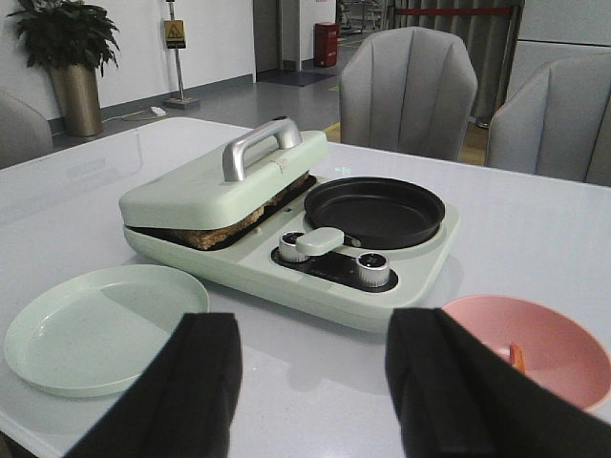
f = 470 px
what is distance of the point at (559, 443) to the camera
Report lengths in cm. About 6.2 cm.
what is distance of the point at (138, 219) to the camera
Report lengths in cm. About 52.2 cm.
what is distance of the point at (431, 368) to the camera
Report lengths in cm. About 8.8 cm.
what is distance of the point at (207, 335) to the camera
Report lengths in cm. About 9.7 cm.
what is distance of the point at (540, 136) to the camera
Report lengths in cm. About 122.8 cm.
